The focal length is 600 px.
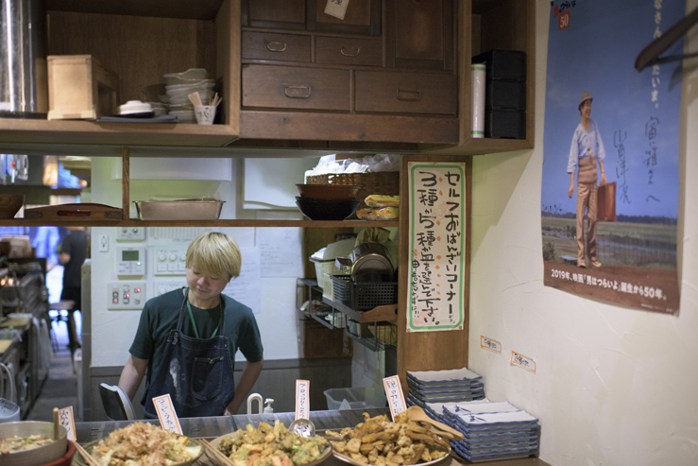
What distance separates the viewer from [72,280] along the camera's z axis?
7543 mm

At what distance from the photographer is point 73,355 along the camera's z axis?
709cm

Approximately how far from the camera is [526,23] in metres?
2.17

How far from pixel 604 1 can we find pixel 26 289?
19.2ft

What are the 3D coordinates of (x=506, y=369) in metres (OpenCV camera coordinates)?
(0.61, 0.52, 2.32)

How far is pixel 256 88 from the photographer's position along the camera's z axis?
1.95 metres

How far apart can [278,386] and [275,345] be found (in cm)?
29

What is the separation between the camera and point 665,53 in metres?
1.60

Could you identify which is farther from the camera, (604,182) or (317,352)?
(317,352)

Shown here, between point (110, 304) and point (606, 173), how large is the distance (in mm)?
3265

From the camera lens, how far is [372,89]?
6.74ft

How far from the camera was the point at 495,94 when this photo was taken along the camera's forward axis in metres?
2.14

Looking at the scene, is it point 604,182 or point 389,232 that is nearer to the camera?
point 604,182

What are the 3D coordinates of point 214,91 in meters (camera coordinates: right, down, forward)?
(-0.48, -0.51, 2.13)

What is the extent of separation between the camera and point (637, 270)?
1.70m

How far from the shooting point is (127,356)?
3974 millimetres

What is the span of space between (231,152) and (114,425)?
1163mm

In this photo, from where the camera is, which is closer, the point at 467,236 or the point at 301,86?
the point at 301,86

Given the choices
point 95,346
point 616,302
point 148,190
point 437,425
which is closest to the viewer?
point 616,302

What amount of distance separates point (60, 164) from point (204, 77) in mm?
6232

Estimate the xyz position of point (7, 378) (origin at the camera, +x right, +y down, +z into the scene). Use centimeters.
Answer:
(-270, 115, 470)

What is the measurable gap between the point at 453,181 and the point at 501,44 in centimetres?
57

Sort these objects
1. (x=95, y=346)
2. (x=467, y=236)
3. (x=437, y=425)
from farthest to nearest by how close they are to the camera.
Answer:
(x=95, y=346), (x=467, y=236), (x=437, y=425)
